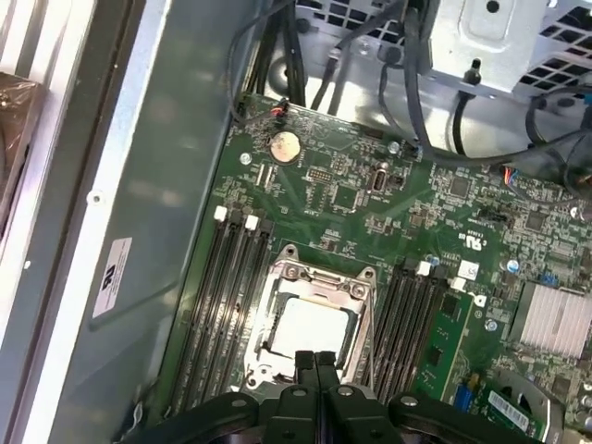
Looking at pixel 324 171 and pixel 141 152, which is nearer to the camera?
pixel 141 152

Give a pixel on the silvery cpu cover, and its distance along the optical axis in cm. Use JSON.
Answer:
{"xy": [319, 275], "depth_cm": 24.4}

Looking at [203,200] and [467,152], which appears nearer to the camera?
[203,200]

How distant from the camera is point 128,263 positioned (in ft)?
0.489

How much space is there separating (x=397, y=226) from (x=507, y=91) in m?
0.107

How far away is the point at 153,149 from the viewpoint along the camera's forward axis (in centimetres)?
13.3

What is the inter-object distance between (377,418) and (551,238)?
22.8cm

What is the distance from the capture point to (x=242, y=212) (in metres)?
0.248

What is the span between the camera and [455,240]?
25.2 cm

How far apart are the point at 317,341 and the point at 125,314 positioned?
12.7 cm

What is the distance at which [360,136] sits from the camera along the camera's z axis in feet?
0.819

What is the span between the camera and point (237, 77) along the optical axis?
236 mm

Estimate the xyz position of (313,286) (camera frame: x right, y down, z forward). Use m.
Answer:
(0.013, 0.040, 0.243)

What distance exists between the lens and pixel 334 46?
26.4cm

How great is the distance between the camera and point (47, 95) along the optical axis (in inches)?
10.55

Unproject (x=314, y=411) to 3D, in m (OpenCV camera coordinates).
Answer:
(0.006, 0.051, 0.100)

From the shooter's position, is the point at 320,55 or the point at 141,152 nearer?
the point at 141,152

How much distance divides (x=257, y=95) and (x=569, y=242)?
9.40 inches
